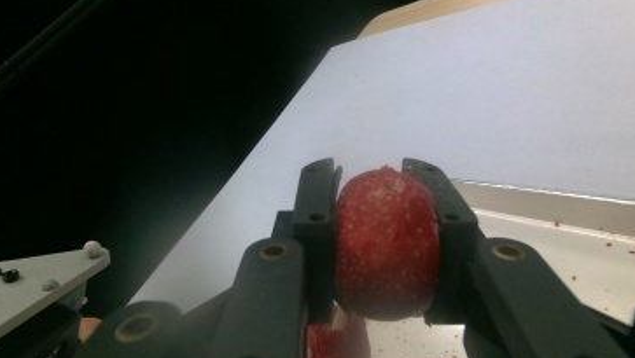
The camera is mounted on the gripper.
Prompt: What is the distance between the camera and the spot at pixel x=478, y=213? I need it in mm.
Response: Its depth is about 218 millimeters.

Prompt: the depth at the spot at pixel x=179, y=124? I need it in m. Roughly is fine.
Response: 1.01 meters.

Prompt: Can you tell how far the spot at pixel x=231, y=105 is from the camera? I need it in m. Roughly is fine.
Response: The camera is 1.06 meters from the spot at pixel x=231, y=105.

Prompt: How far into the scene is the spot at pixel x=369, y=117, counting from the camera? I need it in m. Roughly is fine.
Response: 0.38 meters or so.

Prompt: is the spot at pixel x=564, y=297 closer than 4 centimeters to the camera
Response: no

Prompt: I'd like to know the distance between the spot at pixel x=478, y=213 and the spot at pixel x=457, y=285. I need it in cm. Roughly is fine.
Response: It comes to 15 centimeters.

